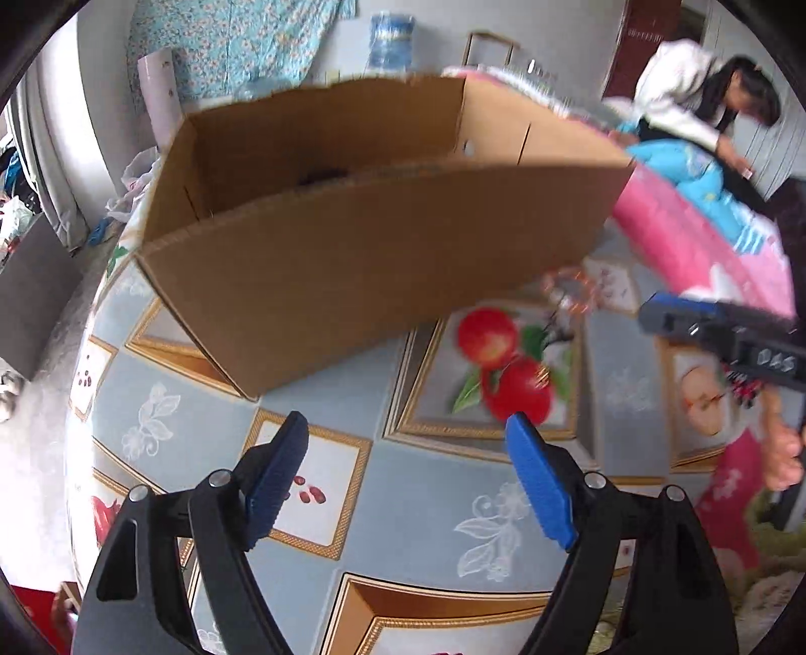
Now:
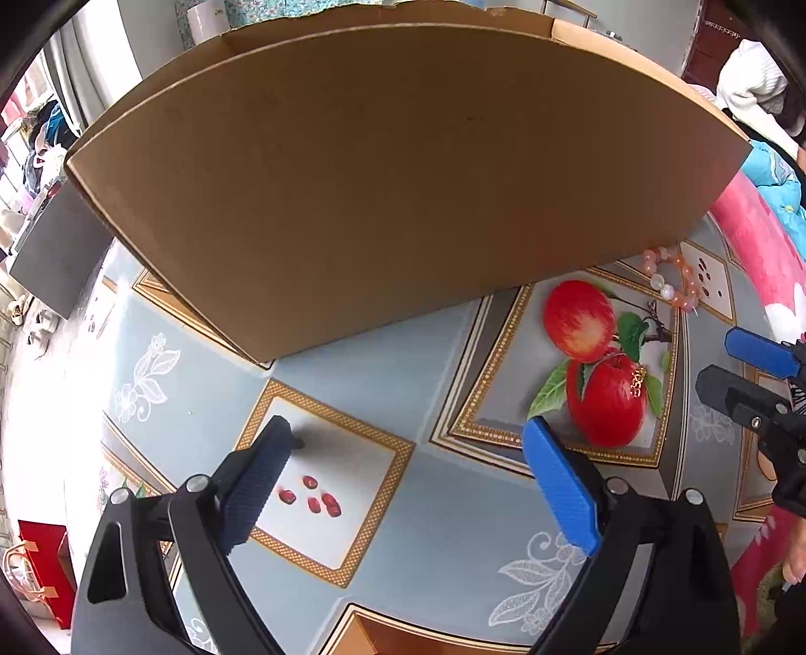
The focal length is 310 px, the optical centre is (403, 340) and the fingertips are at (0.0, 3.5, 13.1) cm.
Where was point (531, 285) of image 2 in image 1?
[447, 316]
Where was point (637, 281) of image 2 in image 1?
[536, 300]
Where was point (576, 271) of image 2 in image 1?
[482, 301]
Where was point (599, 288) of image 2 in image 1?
[503, 312]
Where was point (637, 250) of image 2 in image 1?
[539, 273]
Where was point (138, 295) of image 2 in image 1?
[131, 352]
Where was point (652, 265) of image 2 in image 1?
[550, 285]
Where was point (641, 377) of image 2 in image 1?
[546, 372]
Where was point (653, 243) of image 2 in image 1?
[555, 264]
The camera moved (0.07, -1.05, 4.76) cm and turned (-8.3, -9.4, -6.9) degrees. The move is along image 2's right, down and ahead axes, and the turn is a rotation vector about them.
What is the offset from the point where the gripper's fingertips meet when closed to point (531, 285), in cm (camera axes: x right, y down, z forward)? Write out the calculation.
In image 1: (447, 316)
Lens distortion: too large to triangulate
Estimated depth ~ 13.9 cm
Right of the camera ~ 6.2 cm
Down from the camera ~ -2.6 cm
Offset = (right, down, depth) - fingertips = (6.2, -2.6, 13.9) - (0.0, 3.5, 13.1) = (6.2, -6.1, 0.8) cm
If I closed now, would that point be between the fingertips? no
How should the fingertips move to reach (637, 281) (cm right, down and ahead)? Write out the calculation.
In image 1: (536, 300)
Lens distortion: too large to triangulate
Estimated depth ~ 14.2 cm
Right of the camera ~ 13.8 cm
Down from the camera ~ -3.5 cm
Offset = (right, down, depth) - fingertips = (13.8, -3.5, 14.2) - (0.0, 3.5, 13.1) = (13.8, -7.0, 1.1) cm
If I closed now, would that point be between the fingertips? no
